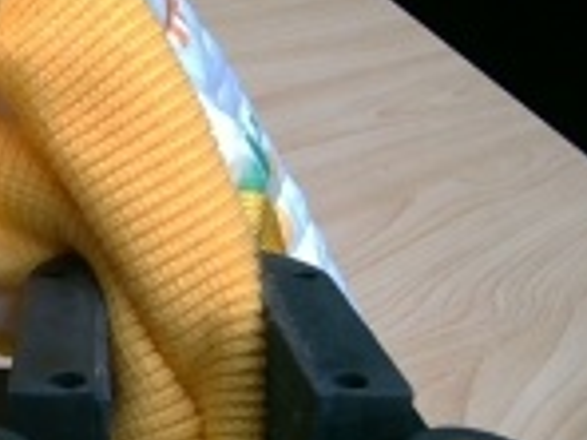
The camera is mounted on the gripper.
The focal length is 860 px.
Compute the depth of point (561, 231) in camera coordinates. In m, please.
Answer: It's 0.539 m away.
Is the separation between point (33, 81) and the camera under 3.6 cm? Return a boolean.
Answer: false
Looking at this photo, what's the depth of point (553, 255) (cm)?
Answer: Maybe 51.8 cm.
